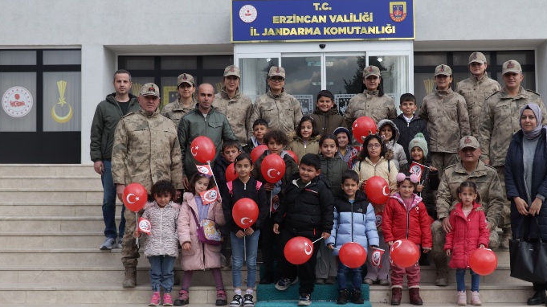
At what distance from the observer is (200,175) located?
742 centimetres

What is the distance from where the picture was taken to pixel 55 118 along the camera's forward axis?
14.5 meters

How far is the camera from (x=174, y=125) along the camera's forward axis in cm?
790

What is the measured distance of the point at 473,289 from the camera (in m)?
6.92

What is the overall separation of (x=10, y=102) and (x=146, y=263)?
8.01 m

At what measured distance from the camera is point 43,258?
320 inches

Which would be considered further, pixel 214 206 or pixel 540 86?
pixel 540 86

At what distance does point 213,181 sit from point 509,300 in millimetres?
3142

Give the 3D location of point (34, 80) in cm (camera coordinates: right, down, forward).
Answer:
(-461, -140, 1450)

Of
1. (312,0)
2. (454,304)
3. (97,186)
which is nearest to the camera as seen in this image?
(454,304)

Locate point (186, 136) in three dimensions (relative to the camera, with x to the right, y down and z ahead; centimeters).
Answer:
(-92, -18, 793)

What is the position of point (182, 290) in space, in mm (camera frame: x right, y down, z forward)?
(-865, 1308, 7112)

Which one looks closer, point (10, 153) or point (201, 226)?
point (201, 226)

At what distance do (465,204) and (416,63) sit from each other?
7.73 meters

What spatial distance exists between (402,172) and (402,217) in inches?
31.3

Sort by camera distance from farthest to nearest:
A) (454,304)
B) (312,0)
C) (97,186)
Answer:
(312,0) → (97,186) → (454,304)

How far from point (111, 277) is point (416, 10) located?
8.42 metres

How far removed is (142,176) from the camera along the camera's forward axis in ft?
24.5

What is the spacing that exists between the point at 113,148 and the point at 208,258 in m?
1.50

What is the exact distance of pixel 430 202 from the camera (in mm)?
7848

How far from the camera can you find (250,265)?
704 centimetres

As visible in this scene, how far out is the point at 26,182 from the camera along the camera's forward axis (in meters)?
10.2

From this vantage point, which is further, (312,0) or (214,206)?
(312,0)
